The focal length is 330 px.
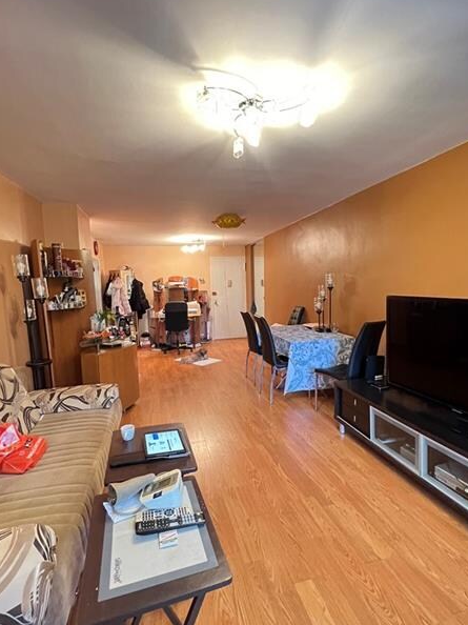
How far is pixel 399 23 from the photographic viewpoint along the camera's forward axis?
1.27m

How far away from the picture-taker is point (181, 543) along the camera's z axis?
41.4 inches

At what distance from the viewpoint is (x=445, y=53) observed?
1.45m

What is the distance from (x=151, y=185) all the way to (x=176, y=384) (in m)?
2.59

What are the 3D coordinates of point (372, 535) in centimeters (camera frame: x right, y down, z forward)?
(74, 119, 173)

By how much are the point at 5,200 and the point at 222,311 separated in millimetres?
5407

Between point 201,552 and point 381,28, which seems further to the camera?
point 381,28

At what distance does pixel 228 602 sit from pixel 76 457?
3.40 feet

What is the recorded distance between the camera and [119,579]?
932 millimetres

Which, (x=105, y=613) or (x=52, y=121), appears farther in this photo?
(x=52, y=121)

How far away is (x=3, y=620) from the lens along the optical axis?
85 cm

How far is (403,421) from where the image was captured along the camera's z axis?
6.98 ft

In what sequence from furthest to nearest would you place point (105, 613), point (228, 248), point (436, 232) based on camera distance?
point (228, 248), point (436, 232), point (105, 613)

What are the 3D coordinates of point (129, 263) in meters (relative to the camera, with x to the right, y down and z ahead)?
(-2.33, -1.07, 7.37)

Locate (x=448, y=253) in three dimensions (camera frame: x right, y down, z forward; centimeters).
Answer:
(164, -45, 256)

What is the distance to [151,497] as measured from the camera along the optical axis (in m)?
1.22

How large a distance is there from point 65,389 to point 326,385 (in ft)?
8.55

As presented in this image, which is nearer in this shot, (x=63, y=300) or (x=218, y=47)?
(x=218, y=47)

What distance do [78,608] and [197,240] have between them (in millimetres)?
6373

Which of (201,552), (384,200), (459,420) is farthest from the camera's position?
(384,200)

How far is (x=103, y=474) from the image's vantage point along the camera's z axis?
1863mm

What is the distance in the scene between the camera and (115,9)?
3.80 feet

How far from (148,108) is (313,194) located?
2.32 m
